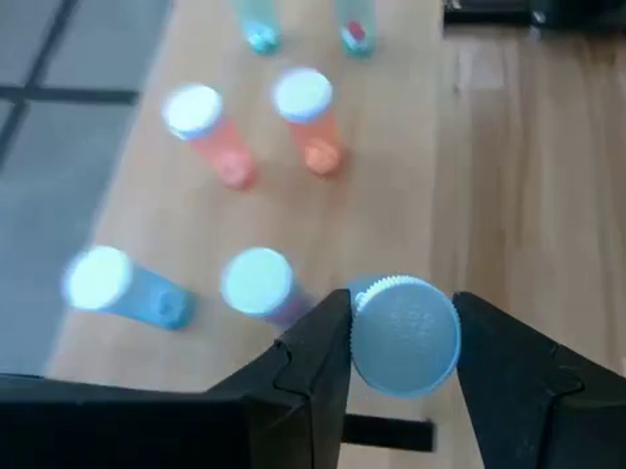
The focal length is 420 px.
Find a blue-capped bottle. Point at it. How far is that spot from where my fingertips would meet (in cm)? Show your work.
Where the fingertips would meet: at (409, 311), depth ≈ 11.0 cm
Blue-capped bottle: at (403, 334), depth ≈ 9.2 cm
Ahead = object depth − fingertip depth = 9.2 − 11.0 = -1.8 cm
Right of the fingertips ≈ -0.3 cm
Down from the fingertips ≈ 0.2 cm
Total distance = √(ahead² + right² + down²) = √((-1.8)² + (-0.3)² + 0.2²) = 1.8 cm
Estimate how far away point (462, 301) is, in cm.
9.9
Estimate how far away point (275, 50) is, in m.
0.280
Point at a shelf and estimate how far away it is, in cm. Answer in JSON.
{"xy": [381, 196], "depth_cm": 23.6}
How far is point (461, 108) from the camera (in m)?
0.424
